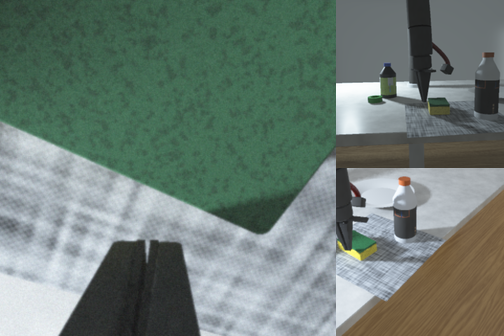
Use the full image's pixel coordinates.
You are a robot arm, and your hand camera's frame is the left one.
Need depth of the sponge at (157,57) from the camera. (Unit: centimeters) Just the number.
Answer:
8.5
How much distance separates the camera from the surface at (19,224) in centimeters? Just the number.
Answer:
14.5
Estimate the camera's range to the surface at (316,304). (Unit: centimeters) Just the number.
Answer:
15.7
